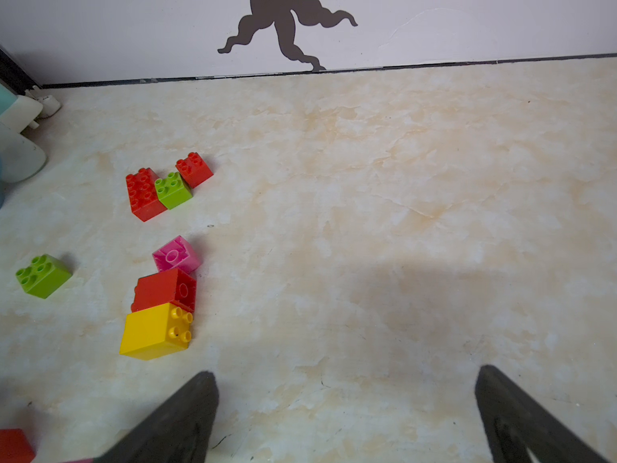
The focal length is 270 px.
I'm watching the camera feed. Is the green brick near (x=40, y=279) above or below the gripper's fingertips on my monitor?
above
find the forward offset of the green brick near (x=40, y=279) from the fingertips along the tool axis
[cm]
16.7
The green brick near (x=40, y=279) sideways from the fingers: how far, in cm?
left 32.4
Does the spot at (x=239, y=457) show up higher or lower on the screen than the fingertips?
lower
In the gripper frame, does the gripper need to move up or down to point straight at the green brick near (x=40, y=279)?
down
